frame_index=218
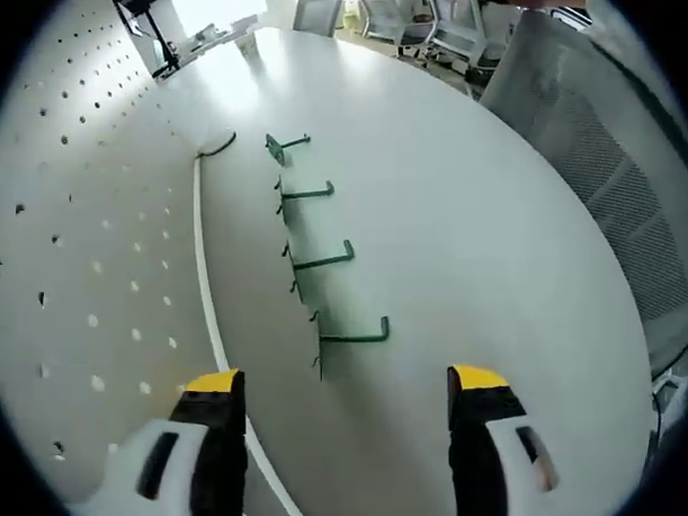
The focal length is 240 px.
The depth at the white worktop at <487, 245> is 14.9 cm.
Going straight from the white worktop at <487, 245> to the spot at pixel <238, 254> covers 18.8 cm.
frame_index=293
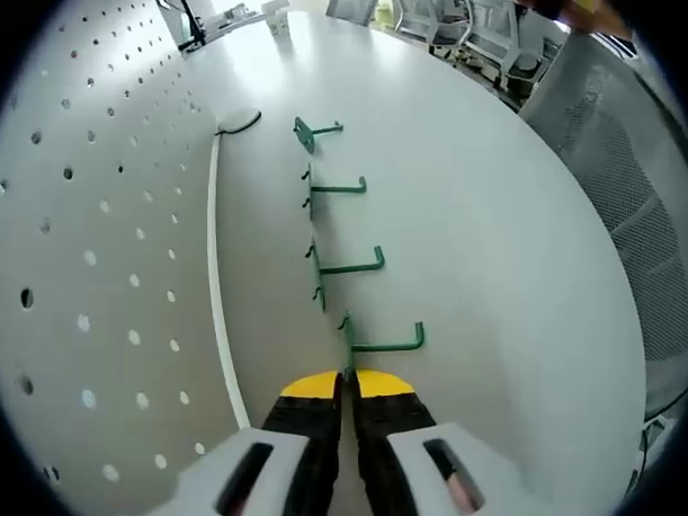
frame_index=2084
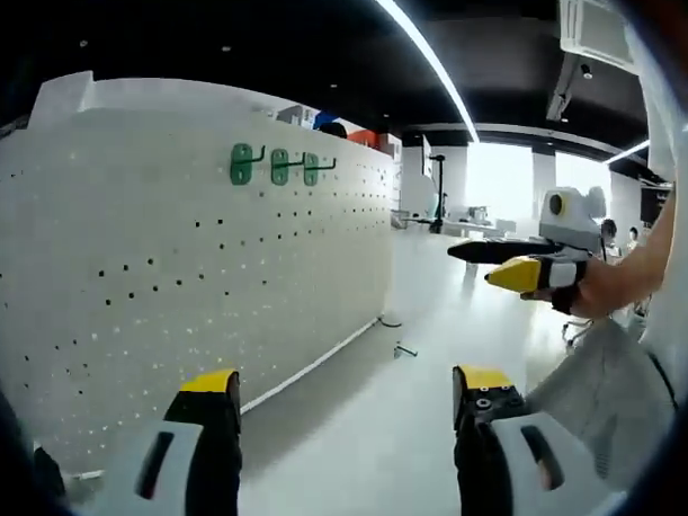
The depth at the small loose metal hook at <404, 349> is 42.1 cm.
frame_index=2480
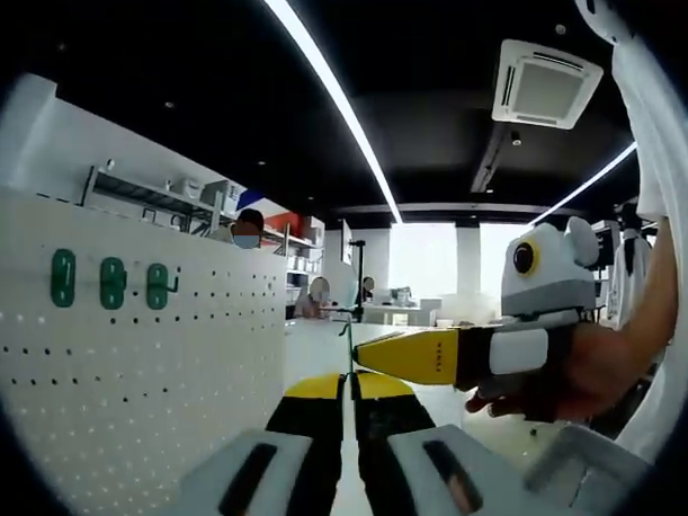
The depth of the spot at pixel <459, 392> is 58.3 cm.
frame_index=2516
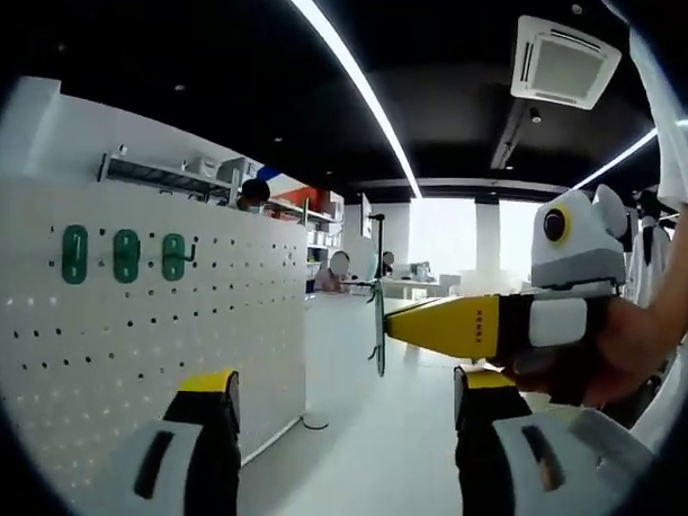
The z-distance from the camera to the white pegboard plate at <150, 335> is 15.5 cm.
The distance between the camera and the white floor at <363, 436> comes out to 34.3 cm.
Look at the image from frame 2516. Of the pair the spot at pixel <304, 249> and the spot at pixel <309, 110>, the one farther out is the spot at pixel <309, 110>.
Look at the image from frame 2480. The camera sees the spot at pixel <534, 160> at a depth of 254.3 cm.
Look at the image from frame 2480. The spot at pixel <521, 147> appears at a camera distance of 234.2 cm.
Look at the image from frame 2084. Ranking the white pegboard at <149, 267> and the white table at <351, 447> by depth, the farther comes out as the white table.
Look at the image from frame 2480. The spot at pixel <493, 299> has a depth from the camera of 458.9 cm.
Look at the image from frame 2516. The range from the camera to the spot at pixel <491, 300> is 7.9 cm.
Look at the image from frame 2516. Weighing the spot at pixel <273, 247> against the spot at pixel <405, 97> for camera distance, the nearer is the spot at pixel <273, 247>.
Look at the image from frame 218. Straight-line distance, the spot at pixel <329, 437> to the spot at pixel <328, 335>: 6.6 cm.
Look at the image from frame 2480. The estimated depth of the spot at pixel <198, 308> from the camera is 22.8 cm.
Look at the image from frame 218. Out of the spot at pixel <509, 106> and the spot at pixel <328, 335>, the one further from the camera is the spot at pixel <509, 106>.
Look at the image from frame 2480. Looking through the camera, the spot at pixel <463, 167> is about 335.0 cm away.
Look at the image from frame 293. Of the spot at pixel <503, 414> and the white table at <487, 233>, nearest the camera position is the spot at pixel <503, 414>.
